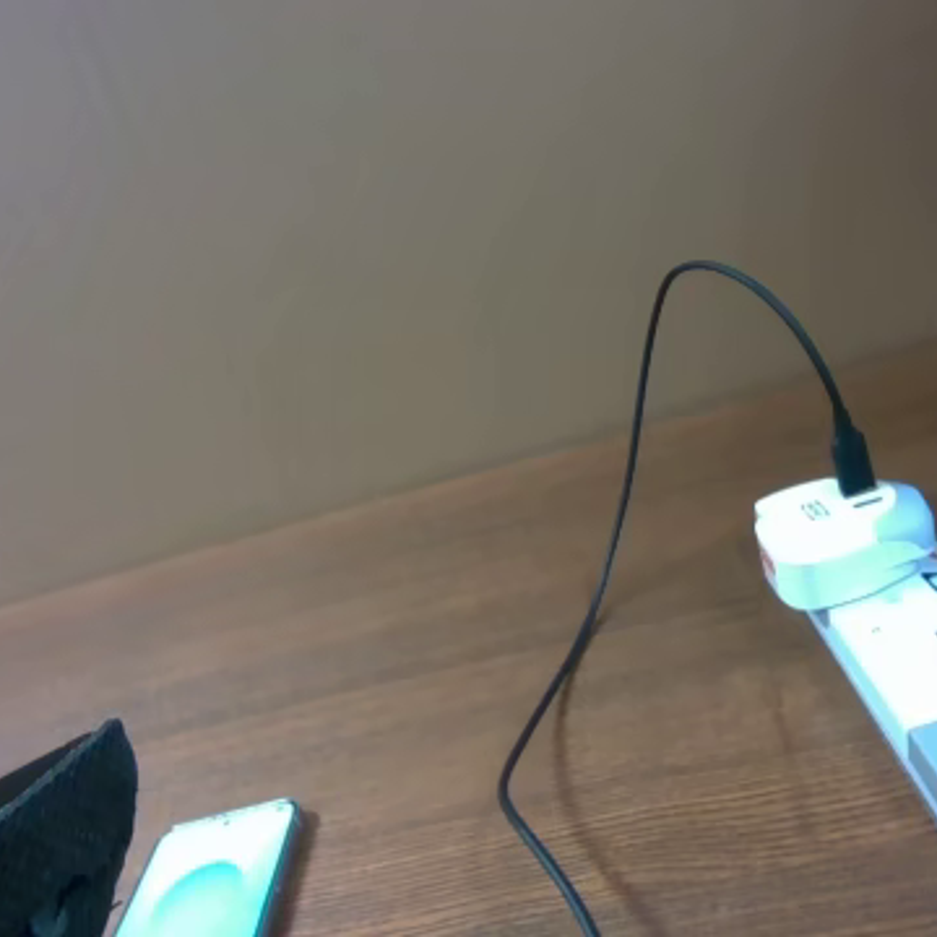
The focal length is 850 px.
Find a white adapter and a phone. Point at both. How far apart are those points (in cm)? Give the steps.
White adapter: at (847, 545), depth ≈ 33.5 cm
Phone: at (212, 883), depth ≈ 34.0 cm
Offset across the image ≈ 29.0 cm
Depth offset = 34.0 - 33.5 = 0.5 cm
Total distance = √(offset across the image² + depth offset²) = √(29.0² + 0.5²) = 29.0 cm
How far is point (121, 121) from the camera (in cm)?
53.2
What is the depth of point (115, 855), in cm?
9.2
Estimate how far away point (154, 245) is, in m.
0.57
